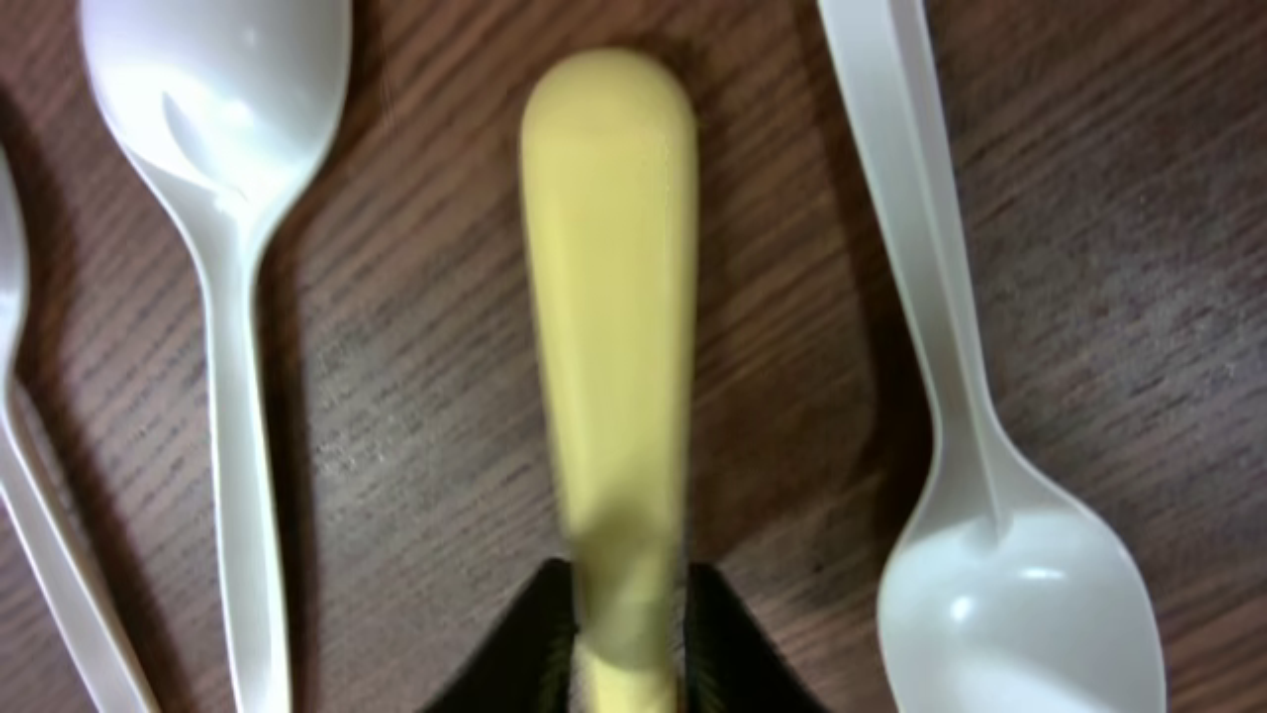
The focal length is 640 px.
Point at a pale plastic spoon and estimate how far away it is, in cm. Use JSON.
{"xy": [1018, 624], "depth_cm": 9.5}
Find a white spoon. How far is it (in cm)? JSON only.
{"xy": [218, 76], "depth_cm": 8.6}
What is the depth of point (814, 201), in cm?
8.7
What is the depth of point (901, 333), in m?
0.090
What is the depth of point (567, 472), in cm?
9.4
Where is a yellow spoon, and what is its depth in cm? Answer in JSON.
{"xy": [608, 119], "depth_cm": 7.9}
